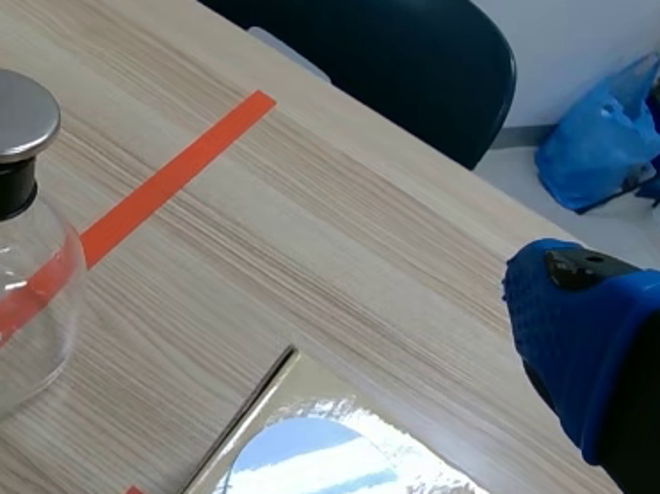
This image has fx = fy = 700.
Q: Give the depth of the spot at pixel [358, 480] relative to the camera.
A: 25.6 cm
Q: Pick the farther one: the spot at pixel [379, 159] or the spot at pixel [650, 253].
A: the spot at pixel [650, 253]
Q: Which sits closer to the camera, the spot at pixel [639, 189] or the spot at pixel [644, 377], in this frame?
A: the spot at pixel [644, 377]
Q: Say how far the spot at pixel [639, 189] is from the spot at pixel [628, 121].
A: 25.5 cm
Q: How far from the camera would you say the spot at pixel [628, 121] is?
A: 184.2 cm
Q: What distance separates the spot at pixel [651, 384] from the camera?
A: 8.5 cm
